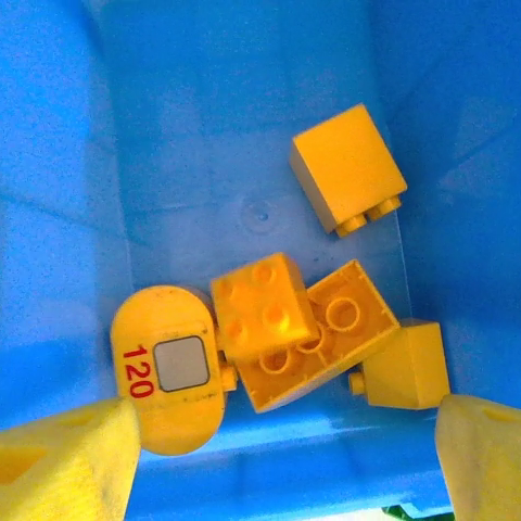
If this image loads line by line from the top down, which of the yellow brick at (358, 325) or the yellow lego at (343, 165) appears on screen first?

The yellow lego

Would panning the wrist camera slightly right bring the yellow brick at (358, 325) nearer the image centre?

Yes

